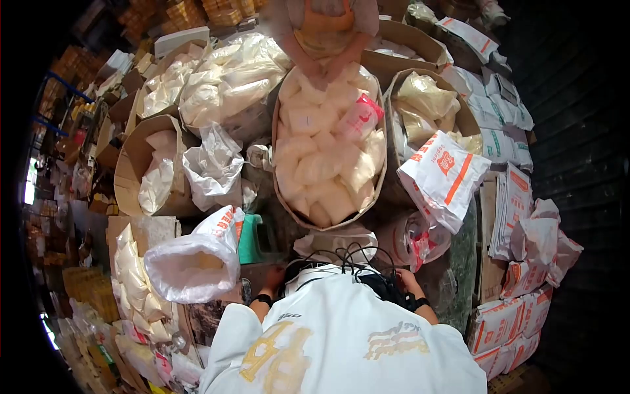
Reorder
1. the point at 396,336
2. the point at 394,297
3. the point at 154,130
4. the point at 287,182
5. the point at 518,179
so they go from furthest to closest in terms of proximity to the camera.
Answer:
1. the point at 518,179
2. the point at 154,130
3. the point at 287,182
4. the point at 394,297
5. the point at 396,336

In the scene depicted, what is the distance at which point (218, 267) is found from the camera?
0.943 metres

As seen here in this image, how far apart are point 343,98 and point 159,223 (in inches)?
44.75

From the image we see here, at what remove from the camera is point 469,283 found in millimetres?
1439

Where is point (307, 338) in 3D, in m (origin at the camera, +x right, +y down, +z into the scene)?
(-0.034, 0.212, 0.266)

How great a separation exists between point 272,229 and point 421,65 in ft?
4.989

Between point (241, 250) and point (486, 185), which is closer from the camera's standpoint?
point (241, 250)

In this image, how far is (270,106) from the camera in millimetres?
1021

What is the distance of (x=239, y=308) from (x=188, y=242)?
1.129 ft

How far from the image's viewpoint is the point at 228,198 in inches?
41.84

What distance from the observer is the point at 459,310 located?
1.392 metres

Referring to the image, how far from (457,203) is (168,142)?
180.7 cm

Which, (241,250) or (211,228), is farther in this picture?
(241,250)

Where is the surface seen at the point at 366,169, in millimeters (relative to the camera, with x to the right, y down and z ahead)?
(151, -133, 800)

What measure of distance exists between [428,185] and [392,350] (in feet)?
2.478

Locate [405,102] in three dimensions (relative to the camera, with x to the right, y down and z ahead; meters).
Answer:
(0.452, -0.594, 1.030)

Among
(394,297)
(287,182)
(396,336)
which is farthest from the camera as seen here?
(287,182)

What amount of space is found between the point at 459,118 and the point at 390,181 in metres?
0.697

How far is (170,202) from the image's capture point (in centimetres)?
86.9

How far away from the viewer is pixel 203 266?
2.779 ft

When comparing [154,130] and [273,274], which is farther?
[154,130]

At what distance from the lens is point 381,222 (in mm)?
1472

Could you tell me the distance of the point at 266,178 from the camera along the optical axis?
1140mm
